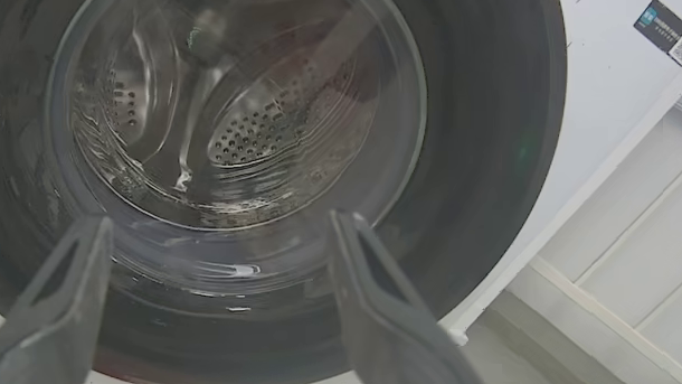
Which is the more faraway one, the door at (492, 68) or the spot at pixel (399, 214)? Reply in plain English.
Of the door at (492, 68) and the spot at pixel (399, 214), the one farther from the camera is the spot at pixel (399, 214).

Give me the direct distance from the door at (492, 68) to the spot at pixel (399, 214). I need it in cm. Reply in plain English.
The vector from the door at (492, 68) to the spot at pixel (399, 214) has a length of 14.1 centimetres.

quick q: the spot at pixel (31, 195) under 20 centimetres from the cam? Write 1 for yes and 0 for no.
0

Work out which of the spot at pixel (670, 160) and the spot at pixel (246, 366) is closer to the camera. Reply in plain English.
Of the spot at pixel (670, 160) and the spot at pixel (246, 366), nearest the camera position is the spot at pixel (246, 366).

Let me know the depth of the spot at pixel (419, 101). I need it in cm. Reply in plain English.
The distance from the camera to the spot at pixel (419, 101) is 46.3 centimetres.

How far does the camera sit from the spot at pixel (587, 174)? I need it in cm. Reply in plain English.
The spot at pixel (587, 174) has a depth from the camera of 53.8 centimetres.

